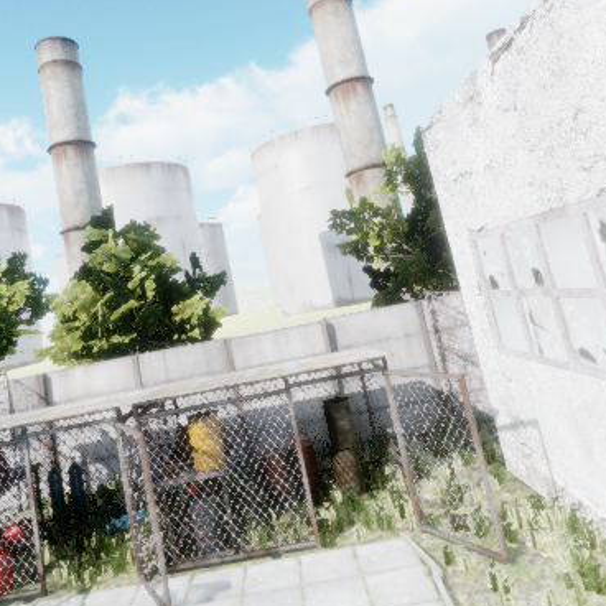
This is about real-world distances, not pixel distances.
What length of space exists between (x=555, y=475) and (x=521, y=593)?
2.73 meters

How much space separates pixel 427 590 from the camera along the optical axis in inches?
354

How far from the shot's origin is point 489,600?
8.61m

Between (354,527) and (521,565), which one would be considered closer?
(521,565)

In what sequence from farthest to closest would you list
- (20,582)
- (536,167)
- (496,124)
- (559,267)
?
(559,267) > (20,582) > (496,124) > (536,167)

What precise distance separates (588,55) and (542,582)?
7329 mm

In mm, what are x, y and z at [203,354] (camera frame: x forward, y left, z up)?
(16145, 3109, -1466)

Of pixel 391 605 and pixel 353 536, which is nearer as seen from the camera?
pixel 391 605

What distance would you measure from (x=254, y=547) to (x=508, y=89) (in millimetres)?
9461

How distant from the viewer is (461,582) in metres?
9.13

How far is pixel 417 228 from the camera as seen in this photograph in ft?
61.0

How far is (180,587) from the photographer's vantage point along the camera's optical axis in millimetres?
10146

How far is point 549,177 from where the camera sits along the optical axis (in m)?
8.11

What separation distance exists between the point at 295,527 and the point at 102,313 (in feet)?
32.0

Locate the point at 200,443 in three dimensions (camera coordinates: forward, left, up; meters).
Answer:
(10.92, 2.13, -2.72)

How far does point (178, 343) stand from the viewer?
1710 centimetres

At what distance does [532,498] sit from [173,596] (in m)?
6.68

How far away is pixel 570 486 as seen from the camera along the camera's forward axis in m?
10.3

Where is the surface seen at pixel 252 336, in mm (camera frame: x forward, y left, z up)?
(15992, 1593, -893)

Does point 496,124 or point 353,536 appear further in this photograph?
point 353,536

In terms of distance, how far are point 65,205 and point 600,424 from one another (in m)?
62.7

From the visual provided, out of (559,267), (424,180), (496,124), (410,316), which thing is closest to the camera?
(496,124)

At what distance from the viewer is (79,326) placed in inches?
644
